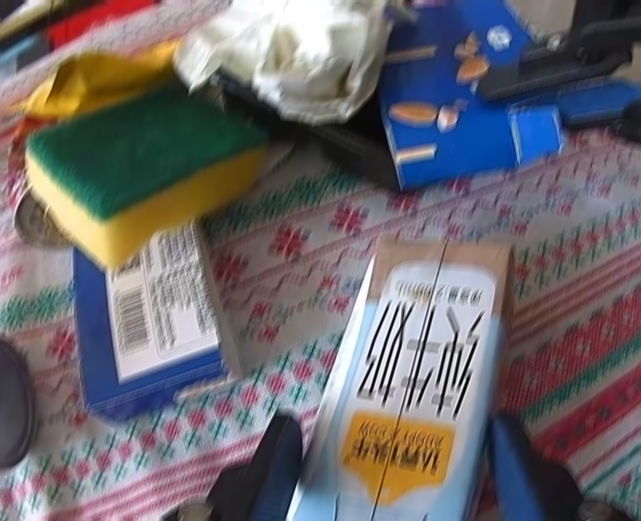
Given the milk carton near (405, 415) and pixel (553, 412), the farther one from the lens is pixel (553, 412).
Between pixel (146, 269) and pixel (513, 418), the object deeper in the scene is pixel (146, 269).
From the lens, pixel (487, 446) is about 10.7 centimeters away.
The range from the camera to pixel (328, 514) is 10.4 centimeters.
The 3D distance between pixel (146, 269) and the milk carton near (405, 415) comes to 11.9 centimeters.
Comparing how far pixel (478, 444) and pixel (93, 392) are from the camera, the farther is pixel (93, 392).
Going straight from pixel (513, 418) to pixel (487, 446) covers 1.2 centimeters.
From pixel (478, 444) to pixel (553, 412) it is 7.2 centimeters.
